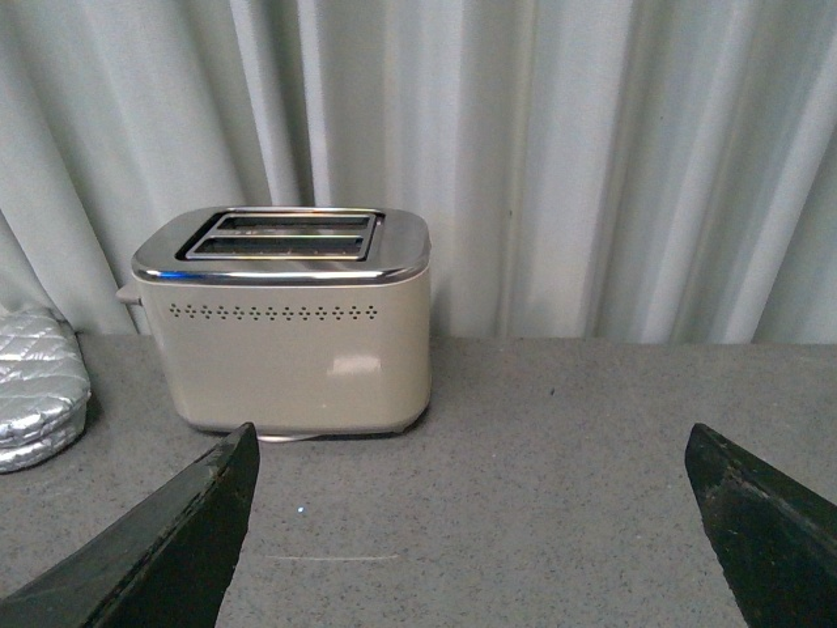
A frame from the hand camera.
Going 200 mm along the direction the fingers point: short of the toaster at (289, 313) still? Answer yes or no. yes
Tell me the sideways offset of the toaster at (289, 313) relative to the end effector. Tell me briefly. Something like 114 mm to the left.
